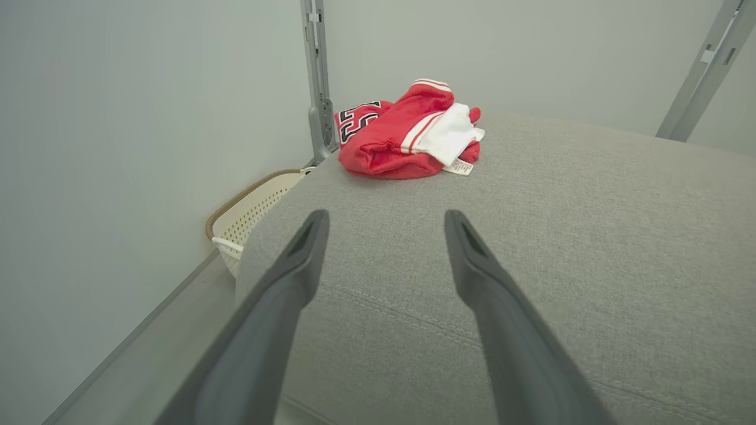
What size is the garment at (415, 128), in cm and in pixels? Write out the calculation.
Physical size ≈ 19.6 cm
Edges: (340, 134), (475, 124)
Size in pixels = √((475 − 340)² + (134 − 124)²) = 135 px
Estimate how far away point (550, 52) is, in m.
0.712
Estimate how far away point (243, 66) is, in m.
0.604
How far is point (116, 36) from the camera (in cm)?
36.9
